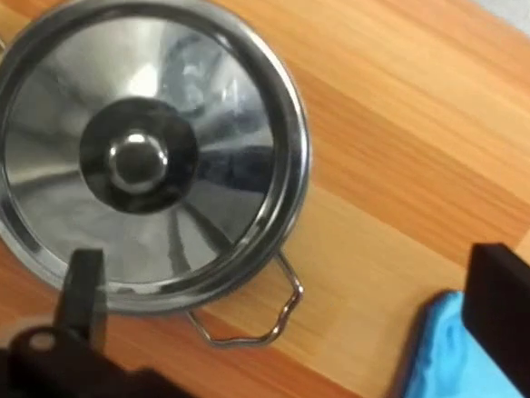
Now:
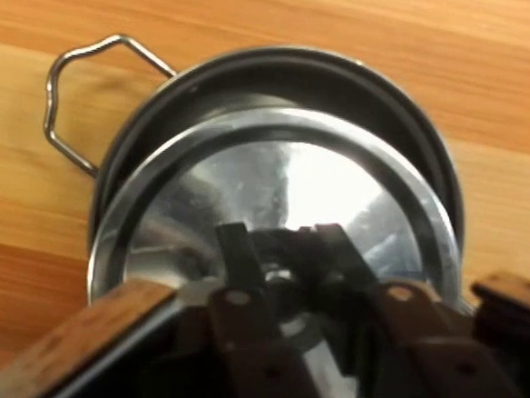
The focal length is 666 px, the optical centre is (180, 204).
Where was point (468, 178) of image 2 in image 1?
[325, 222]
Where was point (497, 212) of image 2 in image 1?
[342, 260]
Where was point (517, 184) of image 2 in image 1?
[366, 242]
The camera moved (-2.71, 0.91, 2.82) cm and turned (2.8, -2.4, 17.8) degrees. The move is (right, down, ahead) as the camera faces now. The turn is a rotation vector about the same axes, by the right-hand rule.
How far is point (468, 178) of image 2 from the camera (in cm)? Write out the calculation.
Same point in image 1: (325, 222)
Lens distortion: small
With the camera's turn undone = (325, 222) rotated by (-2.8, 2.4, -17.8) degrees = (358, 204)
Parallax in x = 358 − 468 = -110 px
Pixels from centre = 358 − 180 = 178 px
Depth = (focal length × move right − pixels from centre × move ahead) / parallax = (666 × (-2.71) − 178 × 2.82) / (-110) = (-1804.86 − 501.96) / (-110) = -2306.82 / (-110) = 21.0 cm
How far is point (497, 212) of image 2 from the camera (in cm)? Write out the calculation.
Same point in image 1: (342, 260)
Lens distortion: small
With the camera's turn undone = (342, 260) rotated by (-2.8, 2.4, -17.8) degrees = (387, 236)
Parallax in x = 387 − 497 = -110 px
Pixels from centre = 387 − 180 = 207 px
Depth = (focal length × move right − pixels from centre × move ahead) / parallax = (666 × (-2.71) − 207 × 2.82) / (-110) = (-1804.86 − 583.74) / (-110) = -2388.6 / (-110) = 21.7 cm
